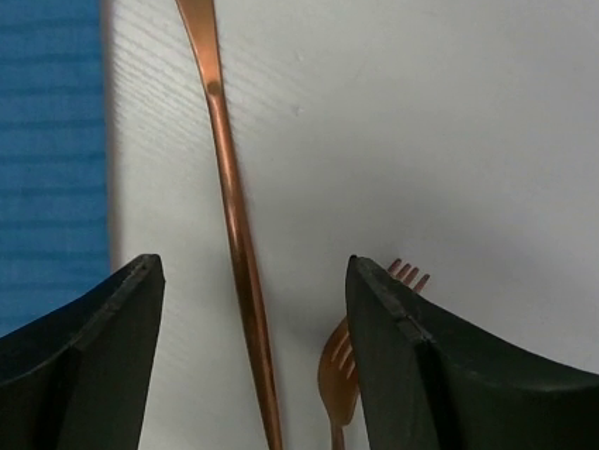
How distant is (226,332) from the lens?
8.16 inches

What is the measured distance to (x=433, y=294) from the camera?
21.2cm

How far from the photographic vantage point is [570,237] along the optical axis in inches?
8.44

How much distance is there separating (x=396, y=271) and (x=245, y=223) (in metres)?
0.058

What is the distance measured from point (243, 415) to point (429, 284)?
0.085m

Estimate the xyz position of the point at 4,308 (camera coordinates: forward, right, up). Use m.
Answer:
(0.193, -0.106, -0.030)

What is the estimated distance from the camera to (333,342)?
0.209m

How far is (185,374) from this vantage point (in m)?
0.208

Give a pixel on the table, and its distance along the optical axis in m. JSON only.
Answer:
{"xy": [482, 64], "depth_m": 0.203}

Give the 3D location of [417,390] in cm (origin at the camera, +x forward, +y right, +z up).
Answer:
(8.2, 1.7, -2.3)

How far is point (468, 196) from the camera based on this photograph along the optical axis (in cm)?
20.9

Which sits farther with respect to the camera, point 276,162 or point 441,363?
point 276,162

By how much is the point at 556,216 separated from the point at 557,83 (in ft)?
0.159

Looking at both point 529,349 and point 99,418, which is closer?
point 99,418

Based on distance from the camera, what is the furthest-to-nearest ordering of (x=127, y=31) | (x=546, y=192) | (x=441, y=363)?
(x=546, y=192) > (x=127, y=31) > (x=441, y=363)

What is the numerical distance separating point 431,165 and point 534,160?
0.038m

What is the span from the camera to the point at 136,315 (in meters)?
0.114

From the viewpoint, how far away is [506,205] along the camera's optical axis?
0.210 m
